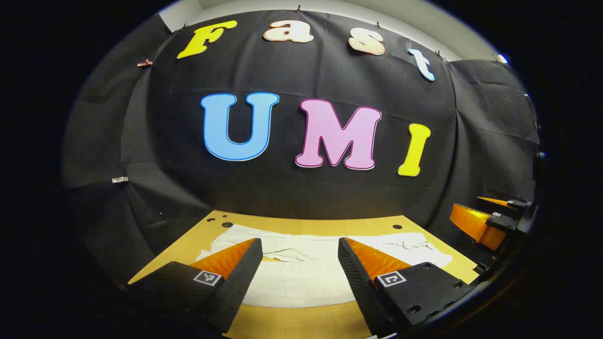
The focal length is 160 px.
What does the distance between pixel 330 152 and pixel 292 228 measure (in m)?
0.41

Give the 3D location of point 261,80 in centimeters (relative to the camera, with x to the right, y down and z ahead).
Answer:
(-15.9, -39.9, 53.6)

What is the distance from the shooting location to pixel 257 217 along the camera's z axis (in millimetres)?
751

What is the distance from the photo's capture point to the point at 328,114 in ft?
1.90

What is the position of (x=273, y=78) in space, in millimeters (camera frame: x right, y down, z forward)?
(-109, -409, 537)

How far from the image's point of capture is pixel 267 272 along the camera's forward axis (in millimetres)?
386

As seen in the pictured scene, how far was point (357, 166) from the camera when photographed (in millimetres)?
648

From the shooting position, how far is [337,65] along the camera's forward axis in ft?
1.75

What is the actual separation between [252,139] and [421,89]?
34.15 inches

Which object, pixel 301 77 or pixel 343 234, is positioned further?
pixel 343 234

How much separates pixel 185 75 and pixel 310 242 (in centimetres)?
101.2

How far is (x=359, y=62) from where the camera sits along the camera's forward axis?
533 mm

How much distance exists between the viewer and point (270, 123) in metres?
0.58

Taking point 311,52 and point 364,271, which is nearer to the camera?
point 364,271

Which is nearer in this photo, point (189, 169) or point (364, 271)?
point (364, 271)

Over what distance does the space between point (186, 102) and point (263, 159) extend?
0.47 metres

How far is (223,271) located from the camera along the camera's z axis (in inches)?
3.27
